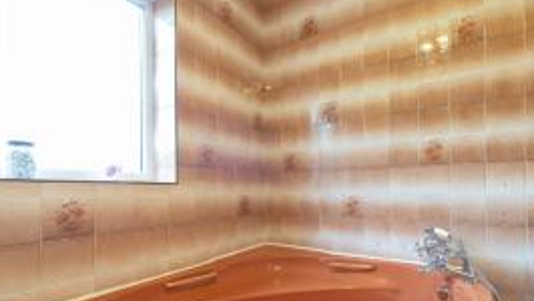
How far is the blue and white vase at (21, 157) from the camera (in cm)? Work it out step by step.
Edges: (21, 139), (21, 178)
True span ≈ 11.1 cm
Span in pixels = 178 − 139 = 39 px
Focal length ≈ 320 px
Distance = focal length × true span / span in pixels = 320 × 11.1 / 39 = 91.1 cm
